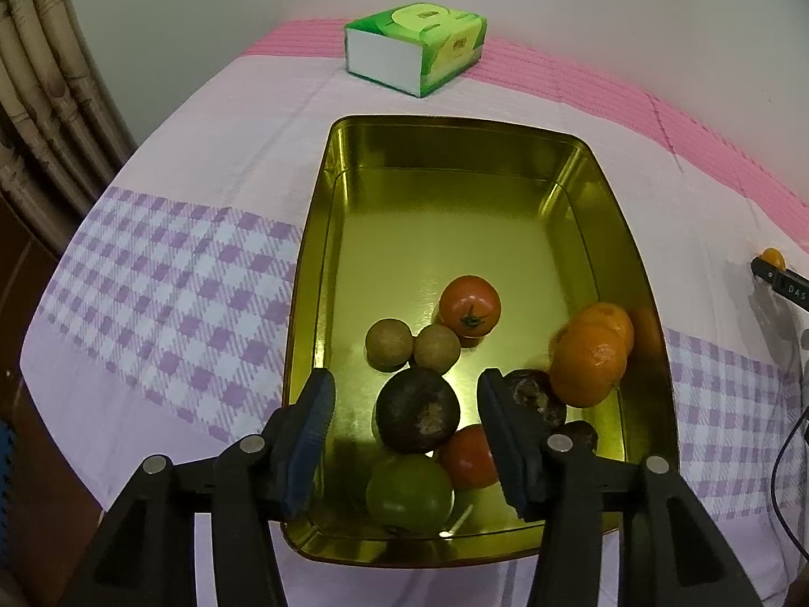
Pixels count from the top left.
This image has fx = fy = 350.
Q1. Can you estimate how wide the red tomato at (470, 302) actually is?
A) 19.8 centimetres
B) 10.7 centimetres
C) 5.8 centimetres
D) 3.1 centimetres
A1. D)

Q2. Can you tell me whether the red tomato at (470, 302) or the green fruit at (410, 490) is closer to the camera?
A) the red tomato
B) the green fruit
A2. B)

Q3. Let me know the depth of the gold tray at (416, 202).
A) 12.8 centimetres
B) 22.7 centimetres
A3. B)

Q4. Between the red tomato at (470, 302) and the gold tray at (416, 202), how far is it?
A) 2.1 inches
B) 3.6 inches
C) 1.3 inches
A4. B)

